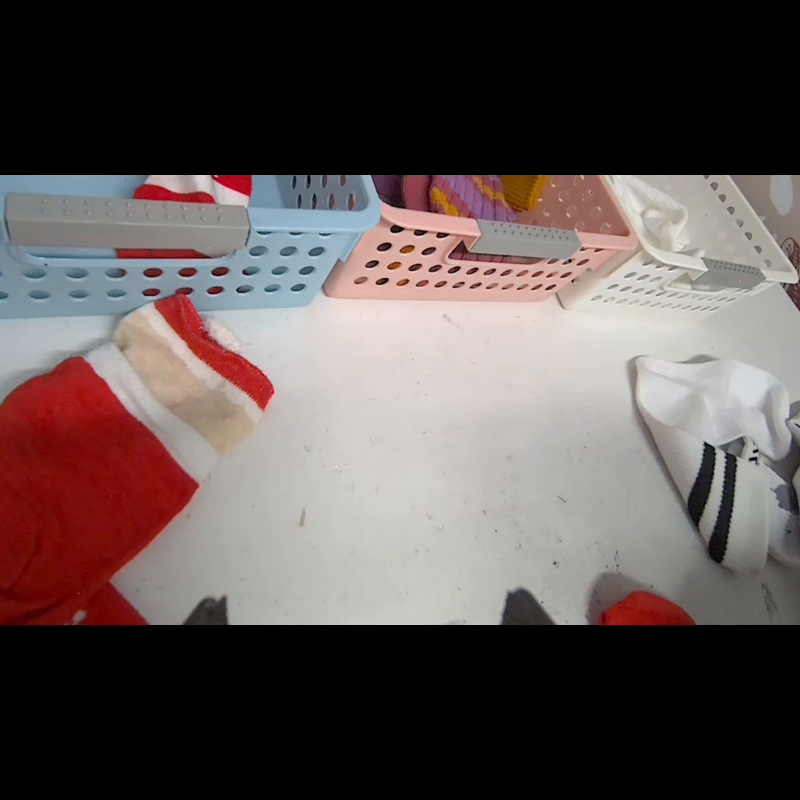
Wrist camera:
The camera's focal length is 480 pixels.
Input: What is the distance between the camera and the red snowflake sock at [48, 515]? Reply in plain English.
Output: Somewhere near 178 mm.
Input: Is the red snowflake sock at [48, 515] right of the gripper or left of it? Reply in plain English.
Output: Pretty sure it's left.
